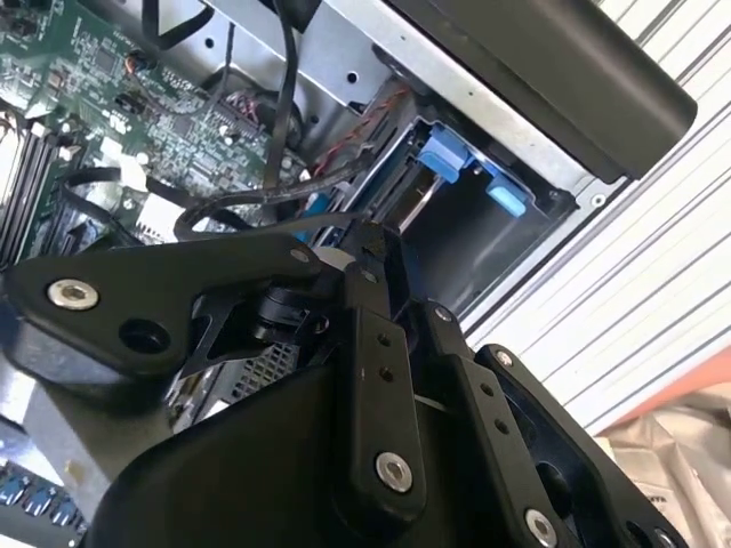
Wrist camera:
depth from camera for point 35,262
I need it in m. 0.069
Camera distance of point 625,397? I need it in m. 0.435
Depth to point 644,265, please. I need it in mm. 362
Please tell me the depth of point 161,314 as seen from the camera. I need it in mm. 73
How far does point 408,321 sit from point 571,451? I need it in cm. 5.1
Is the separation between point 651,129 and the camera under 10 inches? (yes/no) yes
